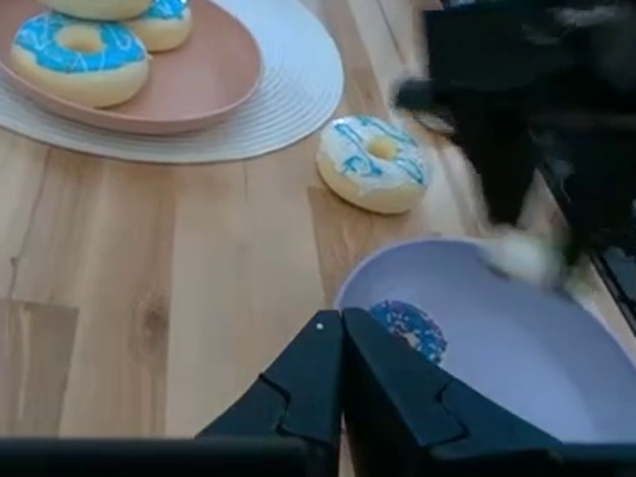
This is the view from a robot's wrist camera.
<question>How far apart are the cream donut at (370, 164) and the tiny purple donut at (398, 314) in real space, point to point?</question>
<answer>approx. 114 millimeters</answer>
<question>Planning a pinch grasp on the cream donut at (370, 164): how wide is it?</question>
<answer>approx. 78 millimeters</answer>
